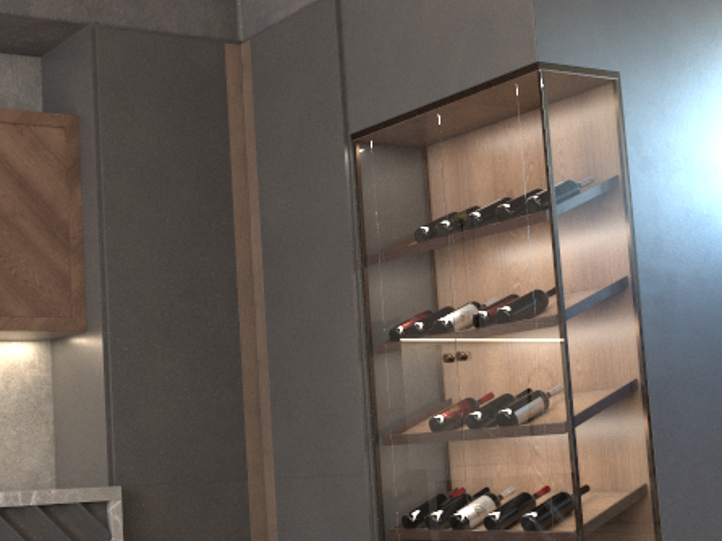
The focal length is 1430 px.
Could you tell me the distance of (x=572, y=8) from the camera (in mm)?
4630

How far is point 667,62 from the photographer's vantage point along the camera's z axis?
485 centimetres

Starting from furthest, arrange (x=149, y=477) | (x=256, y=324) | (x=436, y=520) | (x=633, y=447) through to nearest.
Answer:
(x=256, y=324), (x=149, y=477), (x=436, y=520), (x=633, y=447)

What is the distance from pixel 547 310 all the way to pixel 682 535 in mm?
824

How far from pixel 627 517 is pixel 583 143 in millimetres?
1157

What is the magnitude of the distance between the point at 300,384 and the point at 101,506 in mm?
889

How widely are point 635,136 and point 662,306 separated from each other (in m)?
0.55

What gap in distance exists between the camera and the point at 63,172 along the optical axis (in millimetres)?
5533

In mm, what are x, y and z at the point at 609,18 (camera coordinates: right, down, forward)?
(794, -811, 4720)

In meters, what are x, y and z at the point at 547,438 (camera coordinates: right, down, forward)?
(0.56, 0.51, 4.44)

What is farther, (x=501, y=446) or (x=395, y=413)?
(x=395, y=413)

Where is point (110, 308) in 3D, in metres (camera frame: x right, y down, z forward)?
(-0.95, 0.15, 5.39)

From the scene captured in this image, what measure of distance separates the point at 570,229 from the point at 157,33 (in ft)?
6.82

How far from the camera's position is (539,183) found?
4498mm

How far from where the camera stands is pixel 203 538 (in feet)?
18.0

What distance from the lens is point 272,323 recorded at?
5661mm

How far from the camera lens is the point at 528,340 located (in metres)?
4.52

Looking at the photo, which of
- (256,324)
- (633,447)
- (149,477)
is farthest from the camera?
(256,324)

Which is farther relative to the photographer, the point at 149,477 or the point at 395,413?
the point at 149,477

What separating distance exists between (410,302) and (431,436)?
1.54ft

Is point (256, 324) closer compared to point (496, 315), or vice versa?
point (496, 315)

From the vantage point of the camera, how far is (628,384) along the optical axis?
453cm

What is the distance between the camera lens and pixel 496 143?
15.3 ft
